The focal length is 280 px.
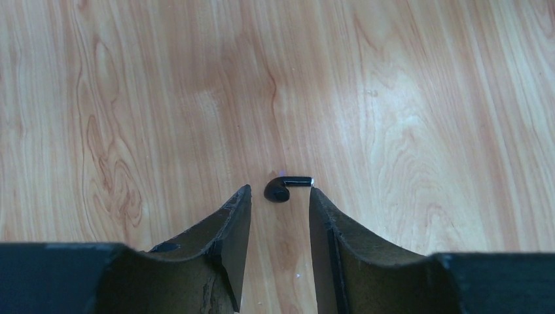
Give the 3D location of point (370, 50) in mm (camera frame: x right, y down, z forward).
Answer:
(57, -71, 182)

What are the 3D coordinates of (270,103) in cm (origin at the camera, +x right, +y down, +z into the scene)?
(-0.8, -3.7, 18.6)

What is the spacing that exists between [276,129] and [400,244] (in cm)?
10.8

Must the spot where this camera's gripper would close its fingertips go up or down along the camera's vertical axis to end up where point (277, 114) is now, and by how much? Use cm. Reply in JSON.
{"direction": "up", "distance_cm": 4.7}

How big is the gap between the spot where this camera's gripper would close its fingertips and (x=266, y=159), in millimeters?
41

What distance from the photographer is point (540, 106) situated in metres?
0.173

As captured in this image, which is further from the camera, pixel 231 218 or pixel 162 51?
pixel 162 51

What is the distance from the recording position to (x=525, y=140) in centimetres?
17.3

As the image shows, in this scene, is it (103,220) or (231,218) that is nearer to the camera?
(231,218)

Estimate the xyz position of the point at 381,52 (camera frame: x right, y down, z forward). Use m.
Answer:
(0.064, -0.069, 0.181)

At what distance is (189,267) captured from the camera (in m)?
0.045

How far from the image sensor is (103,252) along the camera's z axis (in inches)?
1.34

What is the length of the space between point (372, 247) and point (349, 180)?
4.21 inches

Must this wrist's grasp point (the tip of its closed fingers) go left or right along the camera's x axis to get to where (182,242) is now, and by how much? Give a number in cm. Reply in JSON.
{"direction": "left", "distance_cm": 2.6}

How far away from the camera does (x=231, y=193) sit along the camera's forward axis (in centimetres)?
18.6

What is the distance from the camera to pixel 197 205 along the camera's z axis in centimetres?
18.7

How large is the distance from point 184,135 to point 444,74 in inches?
6.79

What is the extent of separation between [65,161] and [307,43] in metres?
0.186

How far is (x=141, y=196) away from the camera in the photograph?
19.0 centimetres

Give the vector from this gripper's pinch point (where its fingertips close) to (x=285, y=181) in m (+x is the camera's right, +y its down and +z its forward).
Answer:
(0.003, -0.003, 0.032)

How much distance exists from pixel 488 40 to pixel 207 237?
0.669 ft

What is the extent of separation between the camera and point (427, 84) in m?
0.179

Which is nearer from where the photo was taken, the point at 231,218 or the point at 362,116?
the point at 231,218

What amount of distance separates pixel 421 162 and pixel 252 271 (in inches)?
5.03

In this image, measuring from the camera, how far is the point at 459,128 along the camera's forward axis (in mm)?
176
